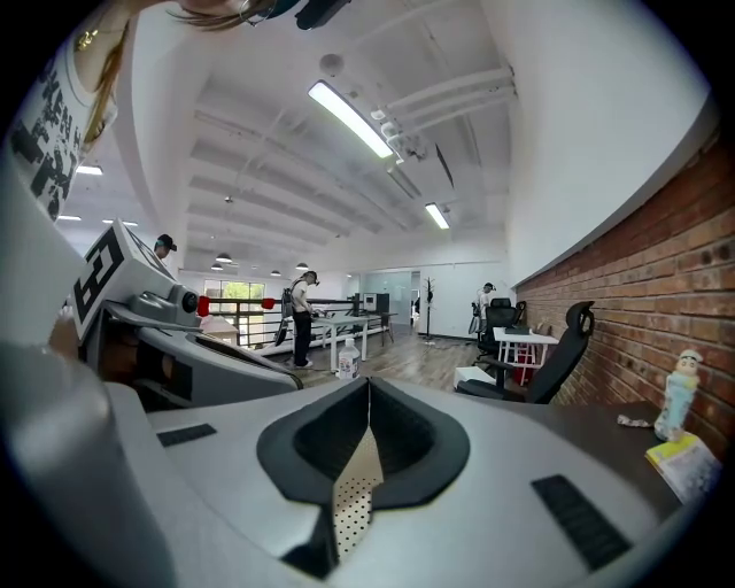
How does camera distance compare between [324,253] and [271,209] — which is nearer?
[271,209]

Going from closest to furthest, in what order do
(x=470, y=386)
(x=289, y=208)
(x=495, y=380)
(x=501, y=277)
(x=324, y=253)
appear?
(x=470, y=386) < (x=495, y=380) < (x=501, y=277) < (x=289, y=208) < (x=324, y=253)

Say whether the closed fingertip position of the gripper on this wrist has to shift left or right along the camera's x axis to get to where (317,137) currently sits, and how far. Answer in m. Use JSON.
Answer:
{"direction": "left", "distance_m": 0.792}

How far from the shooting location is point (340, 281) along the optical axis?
18.729 feet

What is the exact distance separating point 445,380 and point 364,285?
4.332 metres

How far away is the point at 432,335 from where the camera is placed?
187.81 inches

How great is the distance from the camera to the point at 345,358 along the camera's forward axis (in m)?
0.571

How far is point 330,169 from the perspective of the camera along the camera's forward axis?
2794 mm

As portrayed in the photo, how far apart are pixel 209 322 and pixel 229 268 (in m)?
4.983

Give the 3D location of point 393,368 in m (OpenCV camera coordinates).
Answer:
(0.364, 1.210, 2.642)

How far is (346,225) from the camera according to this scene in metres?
5.662

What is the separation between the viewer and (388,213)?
4.319 metres

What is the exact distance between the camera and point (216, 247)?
5.022 m

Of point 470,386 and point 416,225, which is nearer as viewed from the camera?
point 470,386

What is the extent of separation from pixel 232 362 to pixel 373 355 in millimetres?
3419

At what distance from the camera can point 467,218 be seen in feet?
12.803

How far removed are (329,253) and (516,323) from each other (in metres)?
6.375

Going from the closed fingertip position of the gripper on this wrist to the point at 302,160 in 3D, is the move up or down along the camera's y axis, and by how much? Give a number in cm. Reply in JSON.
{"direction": "up", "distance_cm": 233.6}

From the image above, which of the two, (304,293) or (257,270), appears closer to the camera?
(304,293)

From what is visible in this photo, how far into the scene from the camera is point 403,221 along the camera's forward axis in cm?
476.8

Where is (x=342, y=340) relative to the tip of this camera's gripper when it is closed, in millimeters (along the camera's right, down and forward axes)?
(-709, 1175, 4231)

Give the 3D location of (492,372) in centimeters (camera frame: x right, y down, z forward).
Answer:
(174.9, 115.2, 206.9)

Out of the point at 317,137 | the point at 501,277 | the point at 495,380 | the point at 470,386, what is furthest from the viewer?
the point at 501,277

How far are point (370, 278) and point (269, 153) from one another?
4492mm

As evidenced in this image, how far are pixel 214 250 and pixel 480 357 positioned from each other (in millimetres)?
8511

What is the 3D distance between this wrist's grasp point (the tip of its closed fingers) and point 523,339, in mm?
1895

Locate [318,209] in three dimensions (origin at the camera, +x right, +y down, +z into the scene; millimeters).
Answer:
(-1518, -2436, 4666)
